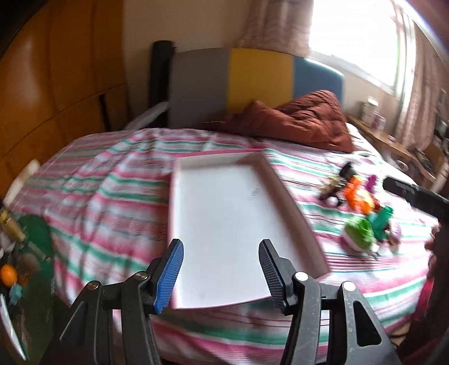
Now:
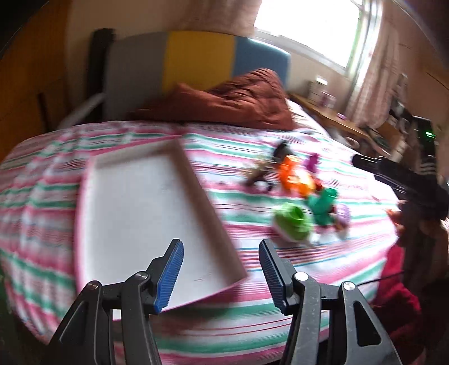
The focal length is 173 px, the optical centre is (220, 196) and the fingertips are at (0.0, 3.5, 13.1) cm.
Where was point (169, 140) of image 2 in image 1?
[252, 152]
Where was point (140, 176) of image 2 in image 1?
[227, 182]
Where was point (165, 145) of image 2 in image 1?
[250, 156]
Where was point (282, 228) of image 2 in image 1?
[350, 238]
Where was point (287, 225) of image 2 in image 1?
[356, 235]
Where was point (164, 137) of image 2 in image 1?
[244, 150]
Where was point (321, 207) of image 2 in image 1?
[379, 224]
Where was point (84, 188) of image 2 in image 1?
[173, 186]
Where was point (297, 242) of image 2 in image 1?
[362, 251]
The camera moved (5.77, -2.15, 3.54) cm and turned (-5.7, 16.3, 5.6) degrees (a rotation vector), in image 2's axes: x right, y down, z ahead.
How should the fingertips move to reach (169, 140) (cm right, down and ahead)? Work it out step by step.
In image 1: (252, 152)
Lens distortion: too large to triangulate
Depth: about 32.7 cm
Right of the camera: about -10.5 cm
Down from the camera: about -11.3 cm
From the fingertips = (right, down, depth) - fingertips = (-10.5, -11.3, 32.7) - (0.0, 3.5, 13.1) = (-10.5, -14.8, 19.6) cm
Would closing now pinch that exact spot? no
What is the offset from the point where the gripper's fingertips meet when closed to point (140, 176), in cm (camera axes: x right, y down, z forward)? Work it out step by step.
In image 1: (227, 182)
Lens distortion: too large to triangulate
Depth: about 27.8 cm
Right of the camera: about -14.0 cm
Down from the camera: about -3.4 cm
From the fingertips = (right, down, depth) - fingertips = (-14.0, -3.4, 27.8) - (0.0, 3.5, 13.1) = (-14.0, -6.9, 14.7) cm
Would closing now pinch that exact spot? no
